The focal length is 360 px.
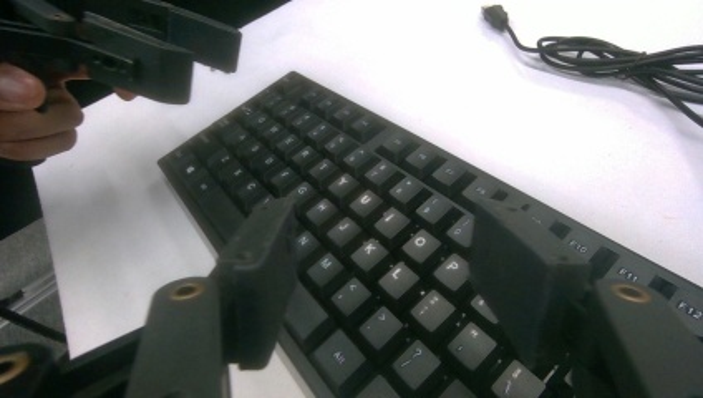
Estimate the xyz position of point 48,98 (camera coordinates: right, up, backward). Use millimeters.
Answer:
(-169, 56, -200)

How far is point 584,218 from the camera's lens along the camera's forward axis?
17.7cm

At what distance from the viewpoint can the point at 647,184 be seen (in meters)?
0.18

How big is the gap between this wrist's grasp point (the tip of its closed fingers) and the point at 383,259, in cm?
5.4

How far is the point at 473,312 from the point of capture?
139 millimetres

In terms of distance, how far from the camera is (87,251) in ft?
0.78

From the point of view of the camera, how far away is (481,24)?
316 millimetres

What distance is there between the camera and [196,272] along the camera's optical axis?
20.6 cm

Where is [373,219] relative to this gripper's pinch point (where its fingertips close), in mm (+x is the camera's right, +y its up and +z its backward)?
(3, -4, -67)

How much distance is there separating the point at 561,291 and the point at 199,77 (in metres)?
0.38

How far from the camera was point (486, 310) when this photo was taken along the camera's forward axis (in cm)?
13.7

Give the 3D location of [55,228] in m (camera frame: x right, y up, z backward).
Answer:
(-0.214, -0.021, -0.259)

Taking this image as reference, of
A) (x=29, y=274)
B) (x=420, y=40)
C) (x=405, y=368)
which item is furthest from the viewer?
(x=29, y=274)

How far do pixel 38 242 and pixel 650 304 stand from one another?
1.60 meters

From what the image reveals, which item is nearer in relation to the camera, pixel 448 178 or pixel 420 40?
pixel 448 178

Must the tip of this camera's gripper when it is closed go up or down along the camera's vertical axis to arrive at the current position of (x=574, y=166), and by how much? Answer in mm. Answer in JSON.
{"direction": "up", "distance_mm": 24}

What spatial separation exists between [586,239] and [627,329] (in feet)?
0.34

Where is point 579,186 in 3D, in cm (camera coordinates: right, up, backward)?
(12.0, 0.7, -18.9)

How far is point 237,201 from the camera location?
21.4 centimetres

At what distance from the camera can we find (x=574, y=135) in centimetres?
21.2

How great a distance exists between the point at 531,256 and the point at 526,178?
0.14 metres

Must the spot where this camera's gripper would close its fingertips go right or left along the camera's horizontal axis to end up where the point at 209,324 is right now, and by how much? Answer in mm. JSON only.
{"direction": "left", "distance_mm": 31}

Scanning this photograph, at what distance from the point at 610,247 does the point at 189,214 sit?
230mm

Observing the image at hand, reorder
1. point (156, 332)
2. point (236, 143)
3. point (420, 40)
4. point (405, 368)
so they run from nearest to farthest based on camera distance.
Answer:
point (156, 332) → point (405, 368) → point (236, 143) → point (420, 40)

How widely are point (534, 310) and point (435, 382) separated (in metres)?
0.07

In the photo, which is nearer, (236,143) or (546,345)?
(546,345)
